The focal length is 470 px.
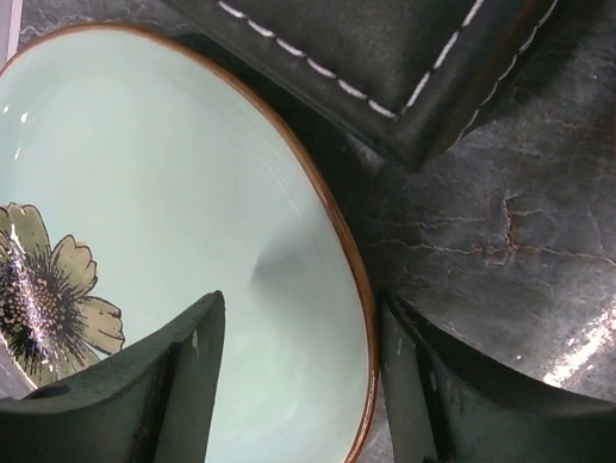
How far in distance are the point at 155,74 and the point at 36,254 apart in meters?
0.117

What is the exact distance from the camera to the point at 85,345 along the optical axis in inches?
8.65

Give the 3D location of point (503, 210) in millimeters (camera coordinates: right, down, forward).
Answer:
(55, -6, 131)

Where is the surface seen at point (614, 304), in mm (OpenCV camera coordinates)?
(83, 20, 125)

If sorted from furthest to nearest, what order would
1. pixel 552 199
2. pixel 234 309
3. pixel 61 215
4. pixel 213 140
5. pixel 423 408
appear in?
pixel 61 215 > pixel 234 309 > pixel 213 140 > pixel 552 199 > pixel 423 408

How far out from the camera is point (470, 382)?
77 mm

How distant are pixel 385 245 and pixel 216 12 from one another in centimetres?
9.7

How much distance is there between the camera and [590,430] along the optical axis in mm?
43

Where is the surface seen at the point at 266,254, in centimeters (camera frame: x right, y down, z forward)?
(-1.4, 0.8, 15.6)

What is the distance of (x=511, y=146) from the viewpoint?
0.125 m

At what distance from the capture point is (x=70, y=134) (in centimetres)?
17.7

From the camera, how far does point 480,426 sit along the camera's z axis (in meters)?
0.062

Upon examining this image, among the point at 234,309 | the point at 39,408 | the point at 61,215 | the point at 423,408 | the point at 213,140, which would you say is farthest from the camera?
the point at 61,215

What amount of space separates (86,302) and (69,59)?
11.0cm

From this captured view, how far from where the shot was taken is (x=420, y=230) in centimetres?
14.3

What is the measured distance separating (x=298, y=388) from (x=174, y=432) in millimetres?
76

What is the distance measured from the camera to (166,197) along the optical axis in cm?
17.1

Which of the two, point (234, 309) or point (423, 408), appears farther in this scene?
point (234, 309)

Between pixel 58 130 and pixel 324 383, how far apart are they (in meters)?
0.137

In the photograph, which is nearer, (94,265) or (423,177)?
(423,177)

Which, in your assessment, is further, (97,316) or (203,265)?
(97,316)

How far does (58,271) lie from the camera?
0.212 m

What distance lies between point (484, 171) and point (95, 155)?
13.9 centimetres
